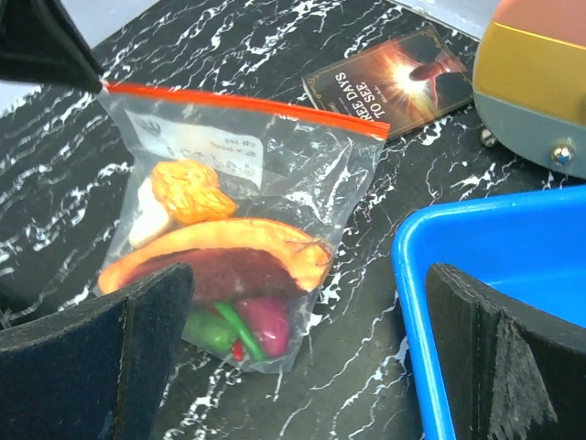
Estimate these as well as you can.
Is the separation between the book at (390, 77) and the camera under 70 cm? Reply YES or NO. Answer: YES
How far is the book at (390, 77) away from the point at (359, 22)? I need it in centimetres. Tell me briefly. Answer: Around 14.4 cm.
Of the point at (419, 335) and the point at (355, 275), which is a longer way from the camera? Answer in a sentence. Answer: The more distant is the point at (355, 275).
Which sits in front relative to the camera, the point at (13, 45) or the point at (535, 242)? Answer in a sentence. Answer: That would be the point at (13, 45).
Depth ordering question: the point at (359, 22) in front of the point at (375, 339) relative to the camera? Reply YES or NO. Answer: NO
For this image, determine the depth of the point at (327, 387). I need it in centimetres. Answer in a sentence. Answer: It's about 38.9 cm away.
